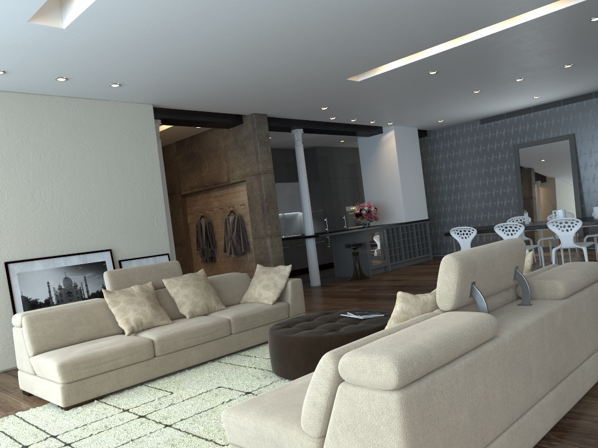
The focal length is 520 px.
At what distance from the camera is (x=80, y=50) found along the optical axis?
188 inches

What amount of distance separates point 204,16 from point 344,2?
1.19m

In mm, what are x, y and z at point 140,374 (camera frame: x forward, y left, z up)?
(4157, 1273, -1207)

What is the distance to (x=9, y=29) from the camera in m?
4.16

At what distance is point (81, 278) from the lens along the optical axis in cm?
601

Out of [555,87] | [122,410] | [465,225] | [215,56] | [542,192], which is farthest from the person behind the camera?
[465,225]

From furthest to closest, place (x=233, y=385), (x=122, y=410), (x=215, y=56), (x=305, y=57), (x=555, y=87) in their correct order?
1. (x=555, y=87)
2. (x=305, y=57)
3. (x=215, y=56)
4. (x=233, y=385)
5. (x=122, y=410)

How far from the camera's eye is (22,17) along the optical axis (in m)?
3.98

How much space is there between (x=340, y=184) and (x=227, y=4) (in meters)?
9.05

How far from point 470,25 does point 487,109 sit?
5.46 metres

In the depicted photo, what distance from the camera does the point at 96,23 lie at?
4.23 meters

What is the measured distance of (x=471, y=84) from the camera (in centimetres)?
806

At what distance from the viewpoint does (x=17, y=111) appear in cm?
574

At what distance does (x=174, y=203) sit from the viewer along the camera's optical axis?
1005 centimetres

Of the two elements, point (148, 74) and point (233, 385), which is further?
point (148, 74)

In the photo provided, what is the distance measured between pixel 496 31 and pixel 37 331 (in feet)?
17.8

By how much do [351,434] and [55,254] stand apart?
5.07 metres

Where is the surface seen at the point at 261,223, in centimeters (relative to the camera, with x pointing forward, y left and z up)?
(829, 60, 1)

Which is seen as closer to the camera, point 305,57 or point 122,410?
point 122,410

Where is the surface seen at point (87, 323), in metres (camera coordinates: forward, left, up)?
(4.44, 1.82, -0.85)

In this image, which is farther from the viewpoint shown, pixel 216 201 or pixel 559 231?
pixel 216 201

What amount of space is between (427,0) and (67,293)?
483 cm

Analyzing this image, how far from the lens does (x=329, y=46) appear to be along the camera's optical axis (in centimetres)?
549
